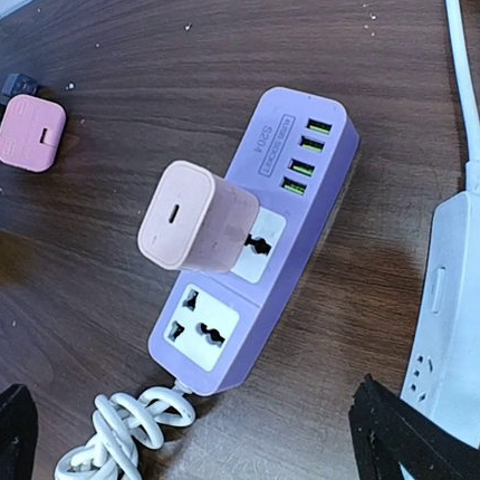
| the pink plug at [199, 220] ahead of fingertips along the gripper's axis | 6.8 cm. |
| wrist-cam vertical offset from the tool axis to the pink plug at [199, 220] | Up by 2.5 cm. |
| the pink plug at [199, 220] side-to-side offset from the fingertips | Right by 0.2 cm. |
